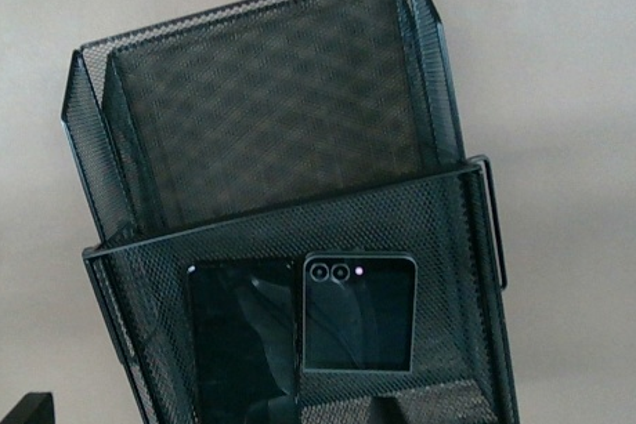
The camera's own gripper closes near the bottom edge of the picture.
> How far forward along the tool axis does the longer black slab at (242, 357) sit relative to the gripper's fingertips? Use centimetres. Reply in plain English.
Counting only the direction the gripper points, the longer black slab at (242, 357) is ahead of the jaw tips by 19.5cm.
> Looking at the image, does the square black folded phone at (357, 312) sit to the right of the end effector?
yes
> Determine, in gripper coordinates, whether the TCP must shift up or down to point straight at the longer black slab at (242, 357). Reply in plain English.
In the gripper's frame, the vertical direction toward the longer black slab at (242, 357) is down.
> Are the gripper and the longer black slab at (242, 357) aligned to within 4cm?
no
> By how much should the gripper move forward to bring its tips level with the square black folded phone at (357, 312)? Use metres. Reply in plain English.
The forward offset of the square black folded phone at (357, 312) from the gripper's fingertips along the tool axis is 0.179m.
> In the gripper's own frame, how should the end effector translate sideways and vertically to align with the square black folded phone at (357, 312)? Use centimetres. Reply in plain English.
To center the square black folded phone at (357, 312) on the tool axis, the gripper moves 8.0cm right and 2.4cm down.
